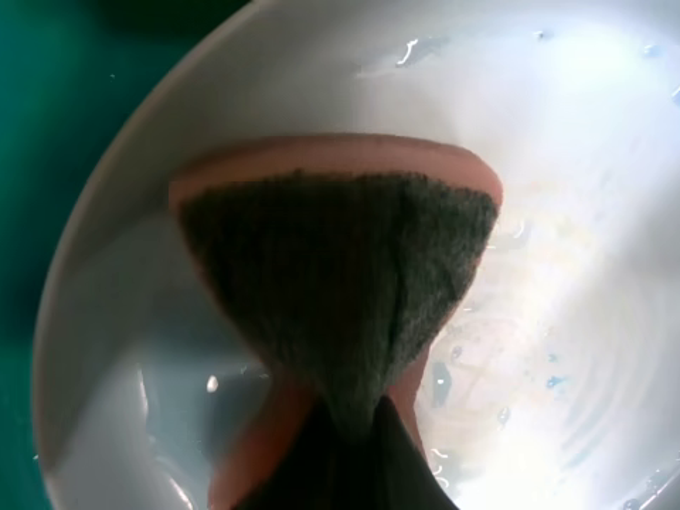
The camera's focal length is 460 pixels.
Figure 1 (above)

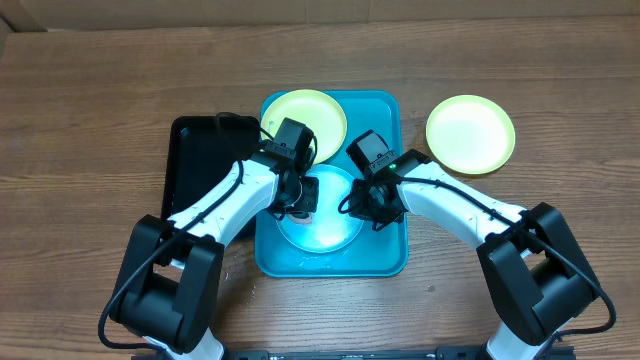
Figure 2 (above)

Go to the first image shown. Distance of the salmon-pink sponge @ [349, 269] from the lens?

0.078 metres

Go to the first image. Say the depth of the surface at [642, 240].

0.110 metres

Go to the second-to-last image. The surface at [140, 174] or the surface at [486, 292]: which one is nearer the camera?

the surface at [140, 174]

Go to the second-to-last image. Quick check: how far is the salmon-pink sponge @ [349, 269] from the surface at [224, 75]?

0.041 metres

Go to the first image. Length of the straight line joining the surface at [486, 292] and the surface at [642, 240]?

0.041 metres

